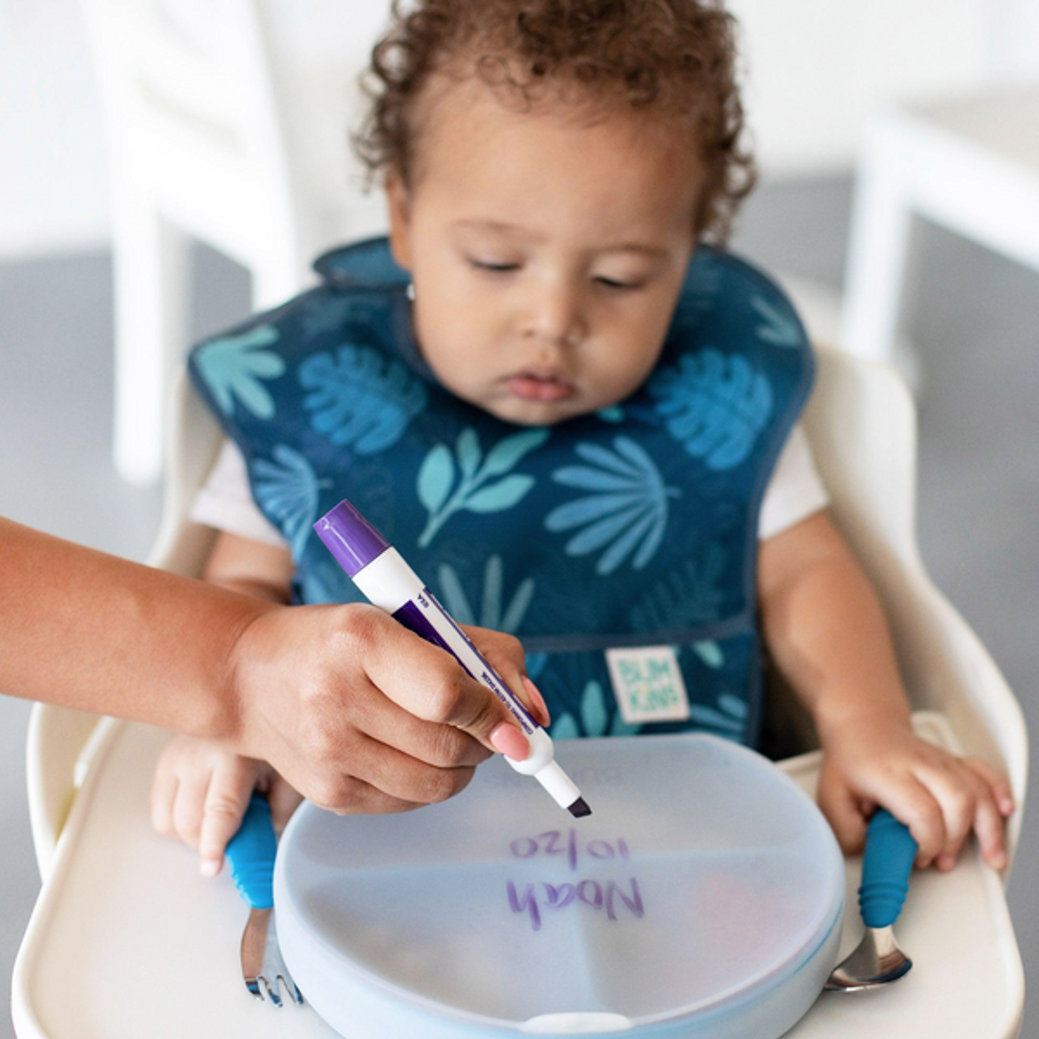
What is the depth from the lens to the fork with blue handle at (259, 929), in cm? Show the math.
Edges: (248, 804), (281, 1006)
Real size parallel to the image plane: about 10.3 cm
Size in the image = sqrt((281 - 248)^2 + (1006 - 804)^2) = 205 px
Focal length: about 1240 px
Depth = focal length * real size / size in the image = 1240 * 10.3 / 205 = 62.3 cm
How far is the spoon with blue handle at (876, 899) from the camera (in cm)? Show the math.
Edges: (885, 809), (837, 990)
Real size parallel to the image plane: about 9.7 cm
Size in the image = sqrt((885 - 837)^2 + (990 - 809)^2) = 187 px
Depth = focal length * real size / size in the image = 1240 * 9.7 / 187 = 64.3 cm
